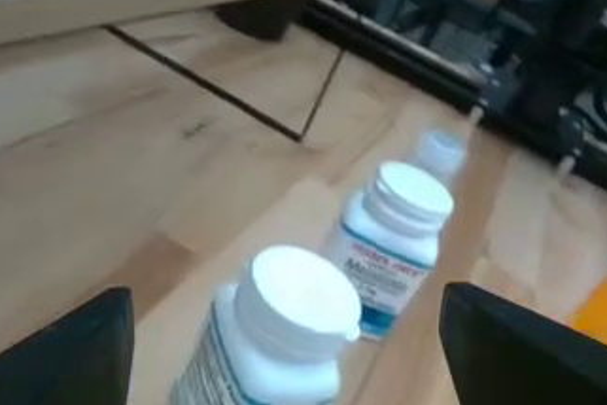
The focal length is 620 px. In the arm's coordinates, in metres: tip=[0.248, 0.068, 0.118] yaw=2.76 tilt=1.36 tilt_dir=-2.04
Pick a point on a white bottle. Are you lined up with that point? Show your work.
White bottle: at (256, 387)
Spot straight below the gripper: below the image
Offset right in the image ≈ 0.027 m
Offset up in the image ≈ 0.049 m
Image right, in the arm's axes = (cos(yaw), sin(yaw)) = (cos(2.76), sin(2.76)) = (-0.928, 0.372)
Image up, in the arm's axes = (-sin(yaw), cos(yaw)) = (-0.372, -0.928)
Move = offset right × image right + offset up × image up = 0.027 × (-0.928, 0.372) + 0.049 × (-0.372, -0.928) = (-0.043, -0.035) m
New position = tip + move = (0.248, 0.068) + (-0.043, -0.035) = (0.205, 0.033) m
Distance to move = √((-0.043)² + (-0.035)²) = 0.055 m
Lined up (within 0.02 m)? 0.055 ≥ 0.02, so no
